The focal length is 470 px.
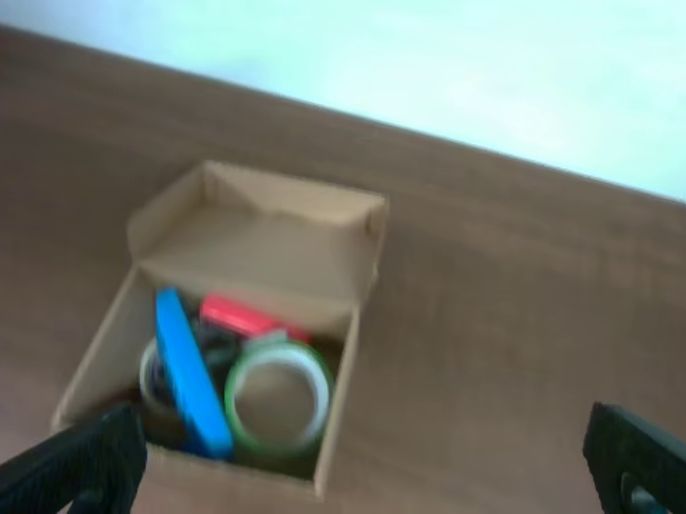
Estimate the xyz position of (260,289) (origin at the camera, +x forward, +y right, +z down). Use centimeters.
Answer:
(38.1, -6.6, 2.6)

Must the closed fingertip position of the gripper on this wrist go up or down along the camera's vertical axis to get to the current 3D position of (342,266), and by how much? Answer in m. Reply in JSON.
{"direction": "up", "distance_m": 0.026}

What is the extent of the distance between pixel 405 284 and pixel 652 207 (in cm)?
33.2

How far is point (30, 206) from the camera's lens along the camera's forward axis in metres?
0.55

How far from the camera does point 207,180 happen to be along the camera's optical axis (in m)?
0.48

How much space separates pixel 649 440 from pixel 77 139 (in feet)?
2.21

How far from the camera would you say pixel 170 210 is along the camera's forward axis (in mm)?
440

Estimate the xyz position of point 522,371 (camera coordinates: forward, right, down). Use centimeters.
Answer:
(44.9, 17.8, 11.4)

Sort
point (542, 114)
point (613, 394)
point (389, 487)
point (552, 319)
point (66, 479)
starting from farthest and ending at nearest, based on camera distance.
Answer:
point (542, 114), point (552, 319), point (613, 394), point (389, 487), point (66, 479)

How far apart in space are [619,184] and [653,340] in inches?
8.17

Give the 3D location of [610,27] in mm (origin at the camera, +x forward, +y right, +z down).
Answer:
(423, 255, -218)

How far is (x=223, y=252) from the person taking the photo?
41.8 cm

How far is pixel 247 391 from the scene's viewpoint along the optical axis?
0.43 meters

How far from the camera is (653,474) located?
0.234 ft

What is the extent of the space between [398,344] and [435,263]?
0.10 meters

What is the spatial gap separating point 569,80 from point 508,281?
22.6cm

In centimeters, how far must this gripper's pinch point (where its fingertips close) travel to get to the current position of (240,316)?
32.9

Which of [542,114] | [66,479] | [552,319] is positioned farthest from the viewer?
[542,114]

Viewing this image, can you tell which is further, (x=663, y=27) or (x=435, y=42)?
(x=435, y=42)

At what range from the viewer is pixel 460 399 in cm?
43.7

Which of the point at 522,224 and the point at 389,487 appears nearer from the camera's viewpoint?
the point at 389,487

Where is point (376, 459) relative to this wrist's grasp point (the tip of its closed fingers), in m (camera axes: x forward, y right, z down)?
(0.317, 0.025, 0.146)

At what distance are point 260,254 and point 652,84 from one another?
42.8 centimetres

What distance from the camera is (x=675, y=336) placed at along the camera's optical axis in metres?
0.47

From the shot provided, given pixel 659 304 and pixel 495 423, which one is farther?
pixel 659 304

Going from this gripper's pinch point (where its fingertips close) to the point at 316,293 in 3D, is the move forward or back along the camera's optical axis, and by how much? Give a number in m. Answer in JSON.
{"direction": "forward", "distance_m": 0.292}

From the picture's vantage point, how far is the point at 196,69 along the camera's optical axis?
656 mm
